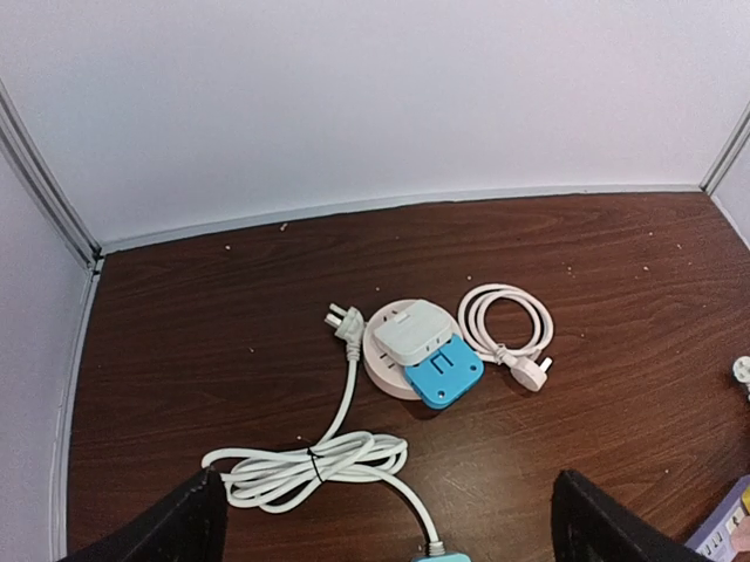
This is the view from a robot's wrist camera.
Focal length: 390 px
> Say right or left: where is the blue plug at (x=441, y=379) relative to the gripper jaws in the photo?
Right.
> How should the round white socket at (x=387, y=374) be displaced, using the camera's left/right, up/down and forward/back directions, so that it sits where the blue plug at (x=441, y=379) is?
4.8 centimetres right, 0.2 centimetres down, 1.9 centimetres back.
